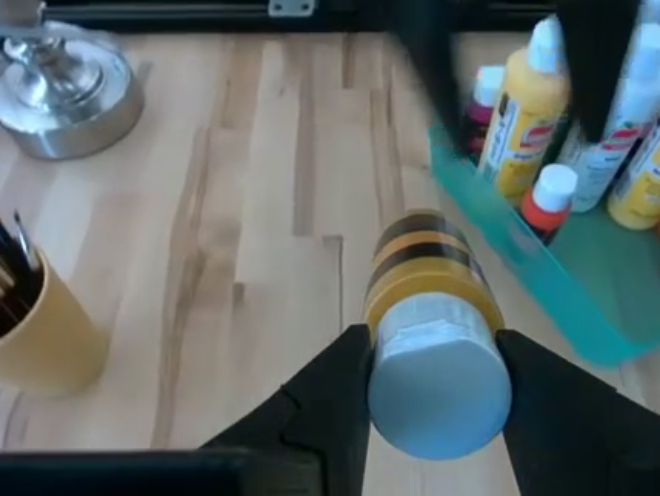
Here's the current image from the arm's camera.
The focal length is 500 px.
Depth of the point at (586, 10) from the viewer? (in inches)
5.7

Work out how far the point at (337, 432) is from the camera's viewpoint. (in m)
0.068

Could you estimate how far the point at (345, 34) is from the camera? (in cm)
57.7

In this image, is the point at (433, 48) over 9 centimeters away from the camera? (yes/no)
yes

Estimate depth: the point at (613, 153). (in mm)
362

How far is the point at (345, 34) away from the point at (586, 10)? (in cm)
46.8

